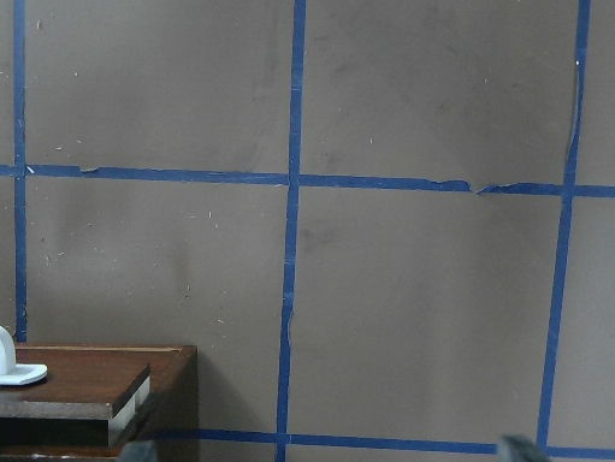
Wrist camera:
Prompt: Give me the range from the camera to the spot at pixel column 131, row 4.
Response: roughly 48.0 centimeters

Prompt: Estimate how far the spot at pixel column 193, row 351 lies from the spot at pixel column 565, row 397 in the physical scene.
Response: roughly 34.0 centimeters

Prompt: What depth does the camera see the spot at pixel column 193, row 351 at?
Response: roughly 49.6 centimeters

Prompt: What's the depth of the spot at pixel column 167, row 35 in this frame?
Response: roughly 48.2 centimeters

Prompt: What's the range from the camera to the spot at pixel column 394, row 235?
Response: roughly 49.9 centimeters

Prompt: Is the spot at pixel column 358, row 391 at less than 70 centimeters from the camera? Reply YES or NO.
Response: YES

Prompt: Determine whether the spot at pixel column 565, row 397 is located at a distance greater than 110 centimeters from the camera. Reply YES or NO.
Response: NO

